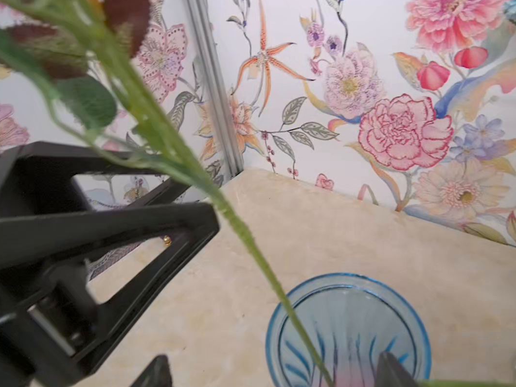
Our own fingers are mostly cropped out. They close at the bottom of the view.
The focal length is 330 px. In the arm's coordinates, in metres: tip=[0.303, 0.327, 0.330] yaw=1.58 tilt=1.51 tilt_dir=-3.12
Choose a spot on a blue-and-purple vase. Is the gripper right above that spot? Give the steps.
Blue-and-purple vase: at (346, 277)
Spot straight below the gripper: below the image
Offset right in the image ≈ 0.038 m
Offset up in the image ≈ 0.119 m
Image right, in the arm's axes = (cos(yaw), sin(yaw)) = (cos(1.58), sin(1.58)) = (-0.009, 1.000)
Image up, in the arm's axes = (-sin(yaw), cos(yaw)) = (-1.000, -0.009)
Move = offset right × image right + offset up × image up = 0.038 × (-0.009, 1.000) + 0.119 × (-1.000, -0.009) = (-0.119, 0.037) m
Goal = tip + move = (0.303, 0.327) + (-0.119, 0.037) = (0.184, 0.364) m
Length of the move = √((-0.119)² + 0.037²) = 0.125 m
Lined up (within 0.02 m)? 0.125 ≥ 0.02, so no
